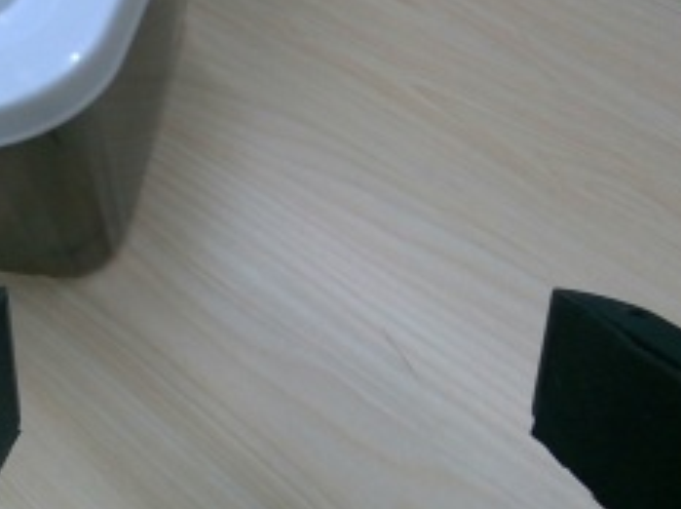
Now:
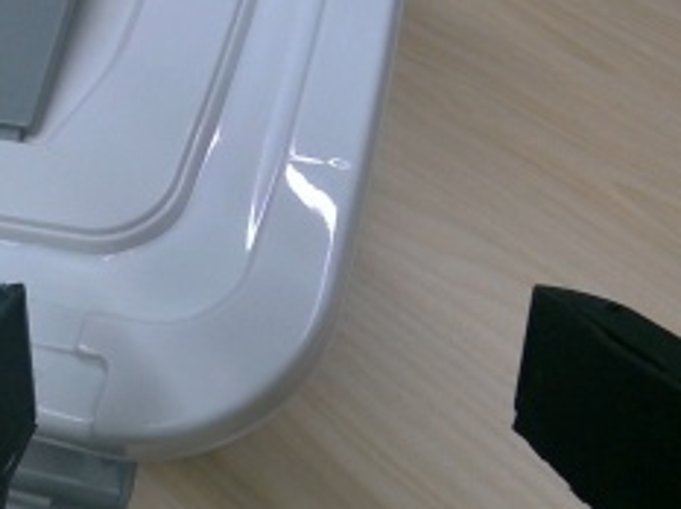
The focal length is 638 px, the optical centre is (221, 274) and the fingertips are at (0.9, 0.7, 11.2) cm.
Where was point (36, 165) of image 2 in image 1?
out of view
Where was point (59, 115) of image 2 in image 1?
out of view
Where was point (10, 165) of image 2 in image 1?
out of view
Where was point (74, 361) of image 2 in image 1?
out of view
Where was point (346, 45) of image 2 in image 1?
out of view
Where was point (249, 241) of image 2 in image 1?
[57, 3]
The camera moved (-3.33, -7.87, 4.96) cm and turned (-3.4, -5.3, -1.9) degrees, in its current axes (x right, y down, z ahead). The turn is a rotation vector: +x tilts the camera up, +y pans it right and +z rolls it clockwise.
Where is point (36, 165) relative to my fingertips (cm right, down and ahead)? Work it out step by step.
Match in image 1: out of view, so can't triangulate
Estimated depth ~ 14.9 cm
Right of the camera = (x - centre x) * depth / focal length = (36 - 221) * 14.9 / 638 = -4.3 cm
Down from the camera = (y - centre y) * depth / focal length = (165 - 274) * 14.9 / 638 = -2.5 cm
From the fingertips = (right, down, depth) - fingertips = (-4.3, -2.5, 14.9) - (0.9, 0.7, 11.2) = (-5.2, -3.2, 3.7) cm
Would closing now pinch that exact spot? no
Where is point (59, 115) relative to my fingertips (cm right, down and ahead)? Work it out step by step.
Match in image 1: out of view, so can't triangulate
Estimated depth ~ 15.5 cm
Right of the camera = (x - centre x) * depth / focal length = (59 - 221) * 15.5 / 638 = -3.9 cm
Down from the camera = (y - centre y) * depth / focal length = (115 - 274) * 15.5 / 638 = -3.9 cm
From the fingertips = (right, down, depth) - fingertips = (-3.9, -3.9, 15.5) - (0.9, 0.7, 11.2) = (-4.8, -4.6, 4.3) cm
Would closing now pinch that exact spot? no
